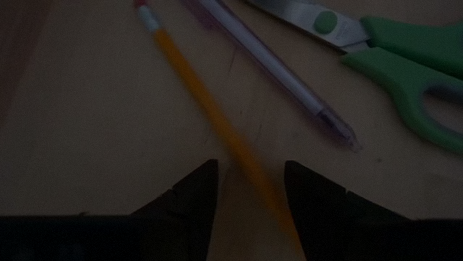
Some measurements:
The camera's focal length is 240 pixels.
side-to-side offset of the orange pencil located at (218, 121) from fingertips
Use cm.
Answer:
1.7 cm left.
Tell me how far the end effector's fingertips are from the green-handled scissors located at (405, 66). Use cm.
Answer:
9.1 cm.
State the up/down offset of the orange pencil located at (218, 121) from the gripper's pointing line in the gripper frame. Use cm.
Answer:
2.1 cm up.
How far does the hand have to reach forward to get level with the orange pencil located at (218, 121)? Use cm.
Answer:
1.4 cm.
